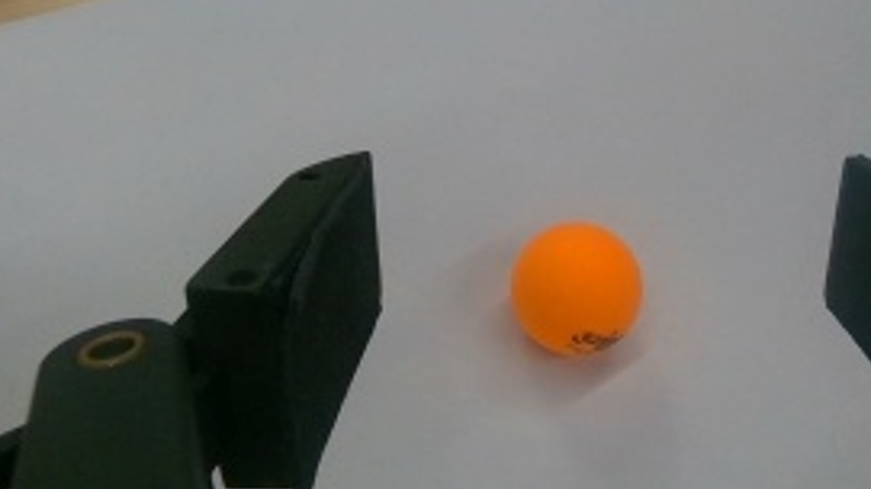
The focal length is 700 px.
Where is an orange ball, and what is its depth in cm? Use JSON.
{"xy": [576, 278], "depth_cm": 20.0}
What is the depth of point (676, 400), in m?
0.219
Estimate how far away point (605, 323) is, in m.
0.200
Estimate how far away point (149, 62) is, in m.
0.271
